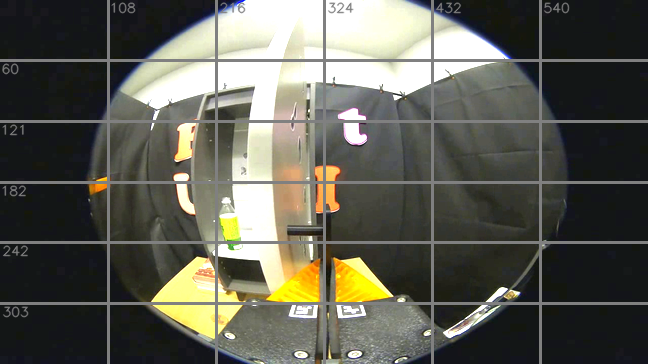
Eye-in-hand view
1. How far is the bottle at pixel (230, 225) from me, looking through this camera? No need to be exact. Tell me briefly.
Roughly 17 centimetres.
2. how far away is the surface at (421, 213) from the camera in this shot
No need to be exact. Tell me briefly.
Estimated at 35 centimetres.
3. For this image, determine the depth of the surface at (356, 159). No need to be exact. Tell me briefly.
It's 38 centimetres away.
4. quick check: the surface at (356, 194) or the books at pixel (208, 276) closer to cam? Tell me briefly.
The books at pixel (208, 276) is in front.
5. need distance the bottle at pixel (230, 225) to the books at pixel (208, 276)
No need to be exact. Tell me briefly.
15 centimetres
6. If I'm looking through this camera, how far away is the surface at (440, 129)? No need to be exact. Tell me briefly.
About 28 centimetres from the camera.
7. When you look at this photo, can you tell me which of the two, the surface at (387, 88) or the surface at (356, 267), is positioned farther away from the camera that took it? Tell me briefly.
The surface at (387, 88) is further.
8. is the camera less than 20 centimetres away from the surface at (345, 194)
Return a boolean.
false
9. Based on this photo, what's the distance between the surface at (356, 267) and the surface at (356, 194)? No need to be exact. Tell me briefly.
I get 20 centimetres.
